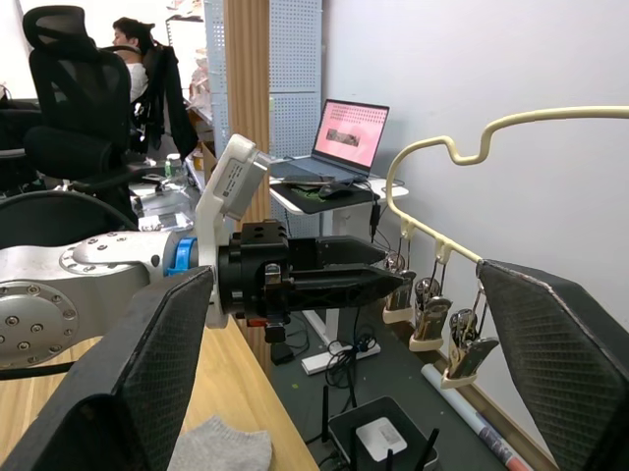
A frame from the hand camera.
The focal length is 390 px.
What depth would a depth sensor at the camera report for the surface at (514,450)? 107.5 centimeters
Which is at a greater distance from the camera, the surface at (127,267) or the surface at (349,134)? The surface at (349,134)
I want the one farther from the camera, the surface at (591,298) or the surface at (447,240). The surface at (447,240)
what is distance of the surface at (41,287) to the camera 20.2 centimeters
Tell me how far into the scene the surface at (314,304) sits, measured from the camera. 23.5 centimeters
